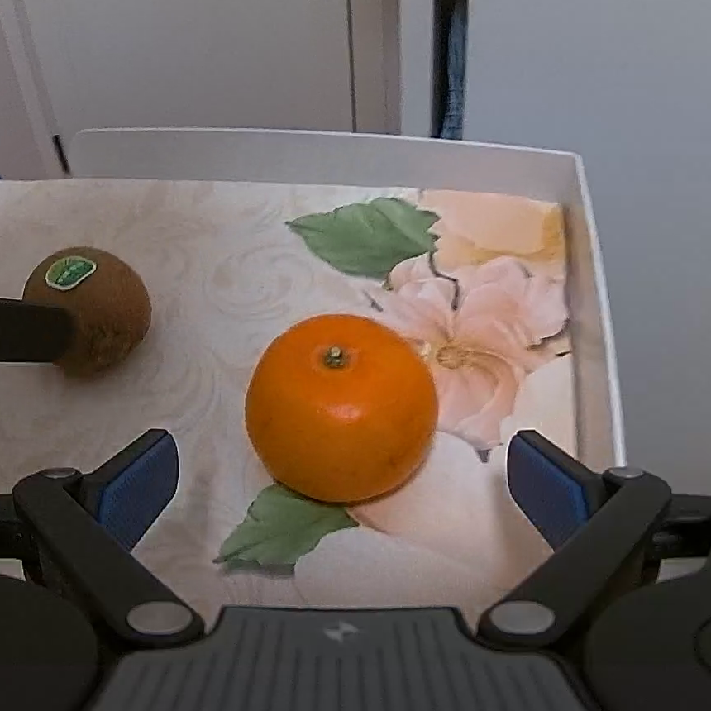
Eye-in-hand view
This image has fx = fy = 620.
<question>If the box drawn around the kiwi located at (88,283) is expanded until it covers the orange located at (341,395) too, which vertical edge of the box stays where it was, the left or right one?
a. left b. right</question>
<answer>a</answer>
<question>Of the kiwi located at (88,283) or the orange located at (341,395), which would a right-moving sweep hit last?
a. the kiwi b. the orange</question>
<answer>b</answer>
